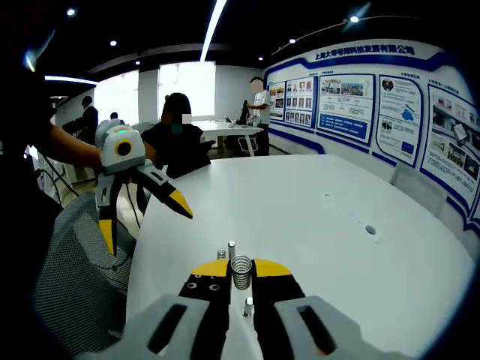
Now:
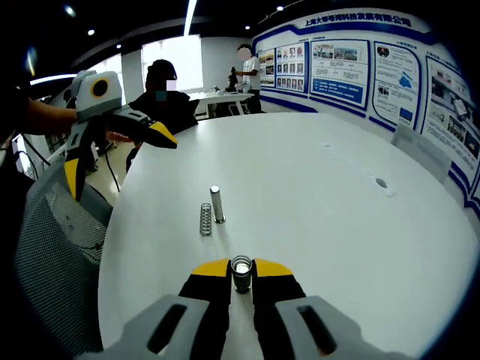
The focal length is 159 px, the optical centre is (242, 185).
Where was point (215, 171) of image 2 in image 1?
[226, 218]
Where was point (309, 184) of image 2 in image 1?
[304, 235]
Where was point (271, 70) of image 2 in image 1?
[280, 103]
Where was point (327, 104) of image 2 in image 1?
[332, 140]
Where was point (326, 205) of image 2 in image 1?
[316, 254]
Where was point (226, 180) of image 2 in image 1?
[236, 228]
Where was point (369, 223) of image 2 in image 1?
[351, 268]
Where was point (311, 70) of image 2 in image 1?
[319, 106]
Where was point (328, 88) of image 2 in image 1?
[334, 123]
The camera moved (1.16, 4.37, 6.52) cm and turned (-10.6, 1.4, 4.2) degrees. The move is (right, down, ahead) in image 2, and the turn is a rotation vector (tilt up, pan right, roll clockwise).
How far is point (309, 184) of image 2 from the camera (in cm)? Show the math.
In image 1: (304, 235)
Lens distortion: too large to triangulate
Depth by eye ~ 28.9 cm
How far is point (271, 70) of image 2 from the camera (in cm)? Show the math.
In image 1: (280, 103)
Lens distortion: too large to triangulate
Depth by eye ~ 312.1 cm
